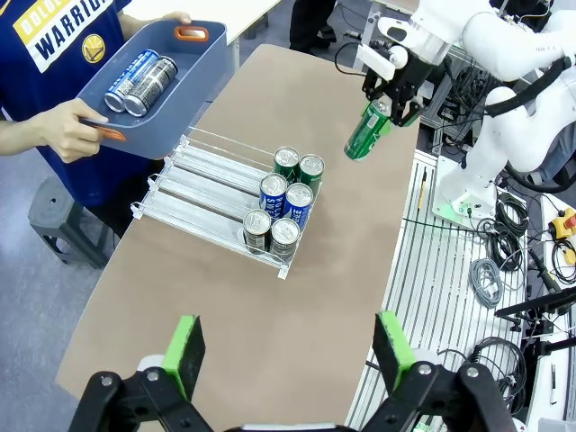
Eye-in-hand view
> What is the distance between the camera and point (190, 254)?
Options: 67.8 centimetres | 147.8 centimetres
67.8 centimetres
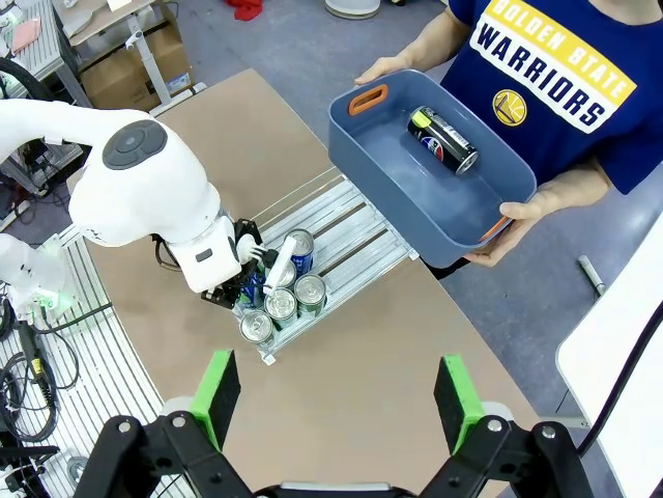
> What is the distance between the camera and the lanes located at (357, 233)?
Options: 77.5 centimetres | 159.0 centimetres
77.5 centimetres
